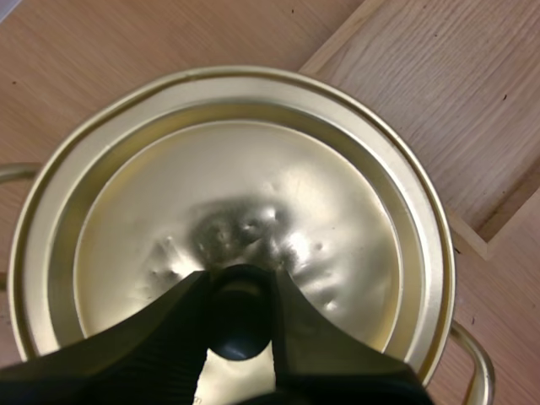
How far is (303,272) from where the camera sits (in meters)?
0.132

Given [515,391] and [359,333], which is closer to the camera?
[359,333]

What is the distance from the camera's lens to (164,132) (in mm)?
124

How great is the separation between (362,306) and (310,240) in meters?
0.035

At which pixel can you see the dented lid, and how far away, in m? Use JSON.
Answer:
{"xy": [253, 194], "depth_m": 0.129}

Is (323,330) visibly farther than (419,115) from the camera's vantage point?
No

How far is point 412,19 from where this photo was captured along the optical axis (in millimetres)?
200

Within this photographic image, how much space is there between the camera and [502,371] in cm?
22.9

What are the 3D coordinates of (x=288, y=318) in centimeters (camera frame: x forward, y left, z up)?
(8.2, -0.3, -2.9)

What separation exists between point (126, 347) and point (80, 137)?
82mm

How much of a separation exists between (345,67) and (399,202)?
109 mm

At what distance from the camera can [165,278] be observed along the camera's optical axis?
130 mm

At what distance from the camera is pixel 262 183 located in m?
0.129

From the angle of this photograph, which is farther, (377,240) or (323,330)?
(377,240)

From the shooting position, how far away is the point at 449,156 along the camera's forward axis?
0.208 metres

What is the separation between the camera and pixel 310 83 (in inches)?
4.75

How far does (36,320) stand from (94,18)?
0.563ft

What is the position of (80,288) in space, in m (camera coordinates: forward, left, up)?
(0.128, 0.077, -0.034)
